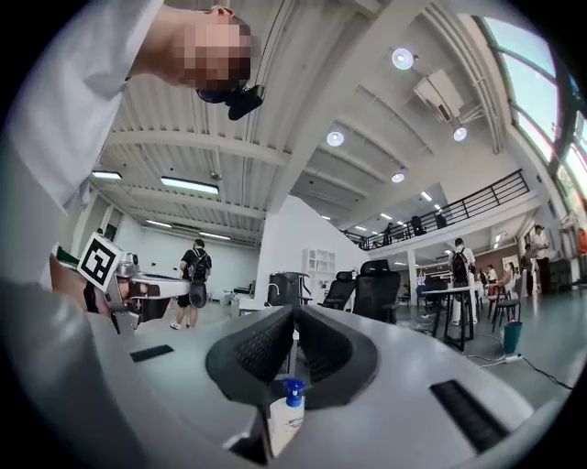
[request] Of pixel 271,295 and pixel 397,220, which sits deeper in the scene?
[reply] pixel 397,220
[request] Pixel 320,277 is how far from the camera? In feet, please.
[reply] 12.9 ft
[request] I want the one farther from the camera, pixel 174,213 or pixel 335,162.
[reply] pixel 335,162
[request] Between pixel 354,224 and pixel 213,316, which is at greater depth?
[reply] pixel 354,224
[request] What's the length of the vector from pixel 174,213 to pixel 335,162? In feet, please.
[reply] 22.0 ft
